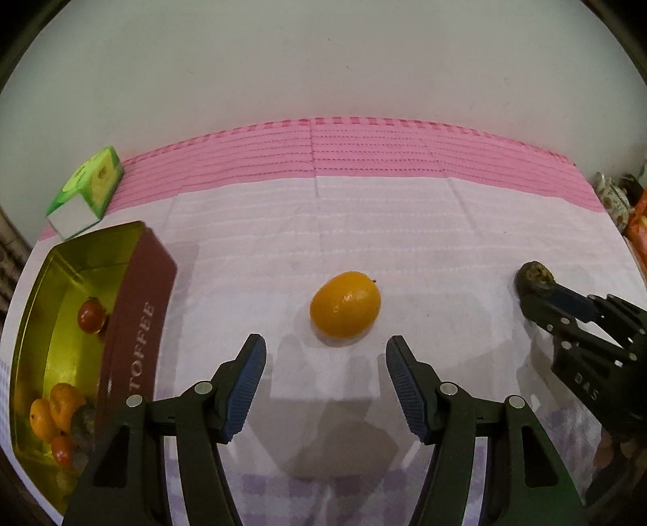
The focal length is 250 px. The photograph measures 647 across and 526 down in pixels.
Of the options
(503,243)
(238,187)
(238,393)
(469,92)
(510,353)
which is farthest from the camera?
(469,92)

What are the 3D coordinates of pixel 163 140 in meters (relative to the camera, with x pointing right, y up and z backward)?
(-0.275, 0.227, -0.314)

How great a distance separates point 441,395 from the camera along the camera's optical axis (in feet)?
0.226

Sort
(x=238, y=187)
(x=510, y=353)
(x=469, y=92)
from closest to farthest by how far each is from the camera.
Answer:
(x=510, y=353) → (x=238, y=187) → (x=469, y=92)

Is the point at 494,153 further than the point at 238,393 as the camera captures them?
Yes

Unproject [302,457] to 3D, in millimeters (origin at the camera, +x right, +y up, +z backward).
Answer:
(-12, -100, -109)

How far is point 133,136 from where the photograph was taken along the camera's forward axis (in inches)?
11.42

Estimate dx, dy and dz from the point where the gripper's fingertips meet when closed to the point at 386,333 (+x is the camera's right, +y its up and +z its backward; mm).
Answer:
(39, -2, -19)

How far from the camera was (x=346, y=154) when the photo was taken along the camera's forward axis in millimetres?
265

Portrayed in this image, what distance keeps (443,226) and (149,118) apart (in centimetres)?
45.6

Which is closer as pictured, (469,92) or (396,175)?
(396,175)

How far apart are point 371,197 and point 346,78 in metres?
0.213

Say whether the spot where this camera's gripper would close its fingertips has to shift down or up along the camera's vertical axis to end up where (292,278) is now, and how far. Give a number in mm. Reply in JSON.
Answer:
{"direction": "up", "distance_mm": 31}

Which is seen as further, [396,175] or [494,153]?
[494,153]

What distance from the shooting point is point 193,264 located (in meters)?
0.184

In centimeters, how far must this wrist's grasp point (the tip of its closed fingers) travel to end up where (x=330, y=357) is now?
1.9

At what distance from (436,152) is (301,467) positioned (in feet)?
1.142

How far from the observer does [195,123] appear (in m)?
0.303

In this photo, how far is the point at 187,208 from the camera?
0.225m

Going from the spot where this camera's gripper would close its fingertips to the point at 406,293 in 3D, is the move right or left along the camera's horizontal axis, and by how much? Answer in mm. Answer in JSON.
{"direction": "right", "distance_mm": 57}

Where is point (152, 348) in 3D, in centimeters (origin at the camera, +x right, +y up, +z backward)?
(-11.8, -5.1, -13.5)

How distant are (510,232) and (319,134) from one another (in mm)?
260

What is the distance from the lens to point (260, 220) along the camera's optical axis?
0.209 meters

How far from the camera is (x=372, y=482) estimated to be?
98 mm

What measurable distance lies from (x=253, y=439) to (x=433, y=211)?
0.748ft

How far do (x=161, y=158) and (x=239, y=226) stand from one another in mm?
253

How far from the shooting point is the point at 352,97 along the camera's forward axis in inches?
11.72
